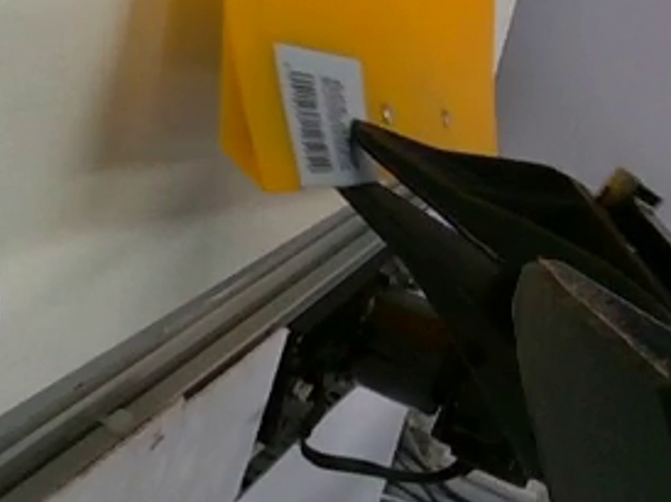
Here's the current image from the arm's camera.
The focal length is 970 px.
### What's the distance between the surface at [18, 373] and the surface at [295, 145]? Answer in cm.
Best guess: 10 cm.

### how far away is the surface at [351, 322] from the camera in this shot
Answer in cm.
Roughly 55 cm from the viewpoint.

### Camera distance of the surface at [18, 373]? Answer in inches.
It's about 11 in away.

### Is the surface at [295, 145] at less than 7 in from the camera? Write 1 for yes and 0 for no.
0

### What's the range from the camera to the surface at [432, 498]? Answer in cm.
About 89 cm from the camera.

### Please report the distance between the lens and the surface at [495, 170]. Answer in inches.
The surface at [495, 170] sits about 13 in away.

